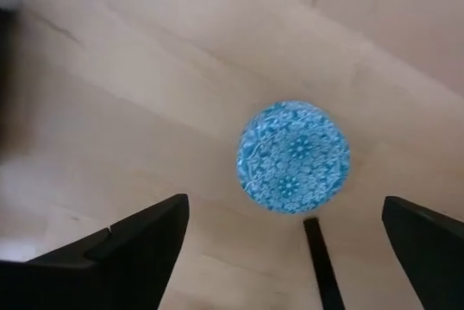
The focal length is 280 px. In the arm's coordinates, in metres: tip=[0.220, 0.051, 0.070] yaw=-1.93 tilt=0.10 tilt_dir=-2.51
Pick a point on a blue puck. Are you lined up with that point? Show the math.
Blue puck: pixel (294, 155)
Spot straight below the gripper: (271, 162)
Gap right in the image ≈ 0.012 m
Gap up in the image ≈ 0.005 m
Image right, in the arm's axes = (cos(yaw), sin(yaw)) = (cos(-1.93), sin(-1.93)) = (-0.352, -0.936)
Image up, in the arm's axes = (-sin(yaw), cos(yaw)) = (0.936, -0.352)
Move = gap right * image right + gap up * image up = 0.012 * (-0.352, -0.936) + 0.005 * (0.936, -0.352) = (0.000, -0.013) m
New position = tip + move = (0.220, 0.051) + (0.000, -0.013) = (0.220, 0.038) m
Length of the move = sqrt(0.000^2 + (-0.013)^2) = 0.013 m
Lined up (within 0.02 m)? 0.013 < 0.02, so yes
